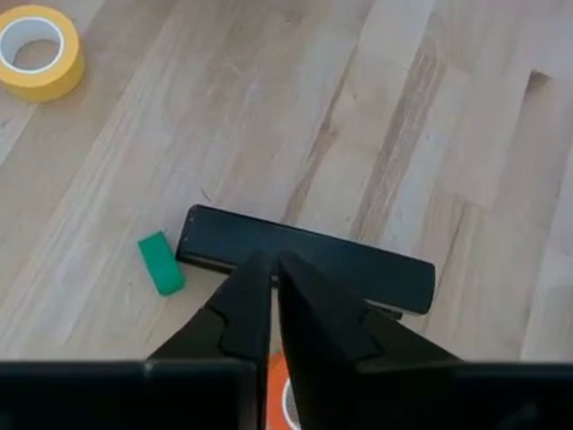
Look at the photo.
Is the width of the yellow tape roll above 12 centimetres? no
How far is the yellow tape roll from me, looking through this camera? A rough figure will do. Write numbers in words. thirty centimetres
